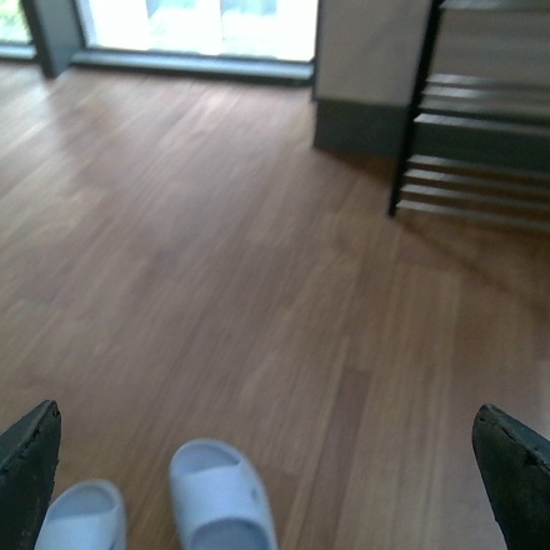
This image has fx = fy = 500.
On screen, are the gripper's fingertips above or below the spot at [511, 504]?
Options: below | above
above
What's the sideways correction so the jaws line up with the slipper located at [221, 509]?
Left 0.014 m.
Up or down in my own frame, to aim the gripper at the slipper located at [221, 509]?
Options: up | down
down
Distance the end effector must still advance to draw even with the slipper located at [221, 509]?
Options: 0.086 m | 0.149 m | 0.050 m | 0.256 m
0.256 m
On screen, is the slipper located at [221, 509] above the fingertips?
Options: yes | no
no
